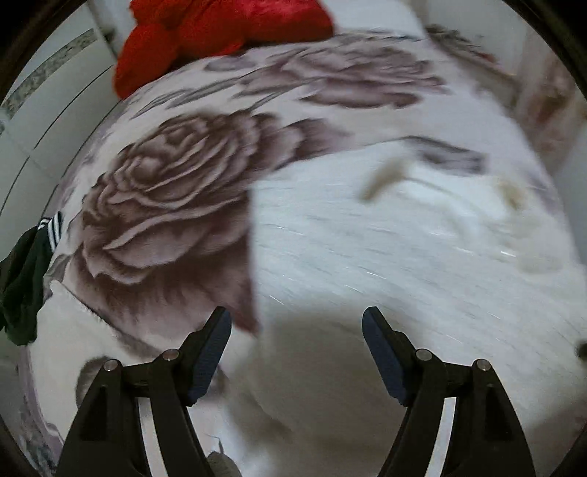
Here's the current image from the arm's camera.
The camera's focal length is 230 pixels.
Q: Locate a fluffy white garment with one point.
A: column 404, row 257
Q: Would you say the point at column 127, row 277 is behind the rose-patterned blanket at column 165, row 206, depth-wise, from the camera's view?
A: No
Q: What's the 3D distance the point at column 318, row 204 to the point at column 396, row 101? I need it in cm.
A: 27.1 centimeters
